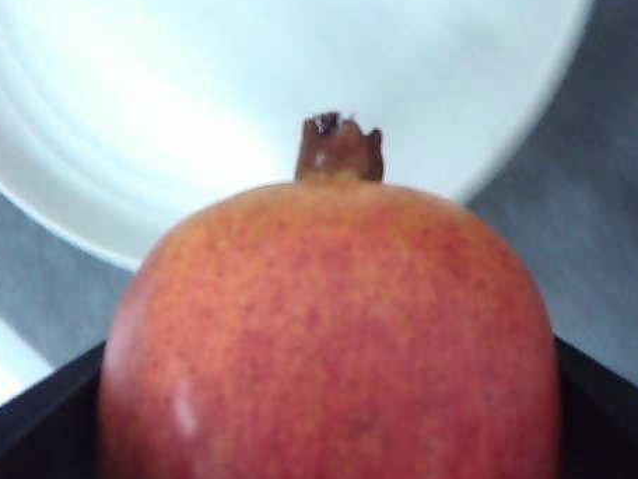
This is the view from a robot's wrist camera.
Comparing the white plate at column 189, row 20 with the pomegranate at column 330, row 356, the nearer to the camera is the pomegranate.
